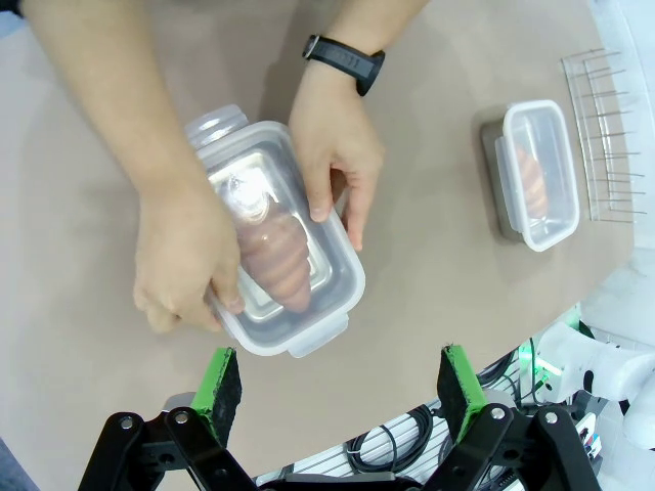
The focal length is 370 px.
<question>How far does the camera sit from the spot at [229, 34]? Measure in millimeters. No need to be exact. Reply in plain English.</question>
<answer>About 329 mm.</answer>
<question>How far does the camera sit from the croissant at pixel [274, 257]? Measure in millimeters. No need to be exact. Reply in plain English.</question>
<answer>About 331 mm.</answer>
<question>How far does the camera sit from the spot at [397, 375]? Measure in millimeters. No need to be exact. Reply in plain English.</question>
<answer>About 451 mm.</answer>
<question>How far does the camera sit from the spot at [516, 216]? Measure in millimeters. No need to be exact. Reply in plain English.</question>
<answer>About 424 mm.</answer>
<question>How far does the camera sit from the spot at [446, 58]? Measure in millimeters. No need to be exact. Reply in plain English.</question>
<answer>About 415 mm.</answer>
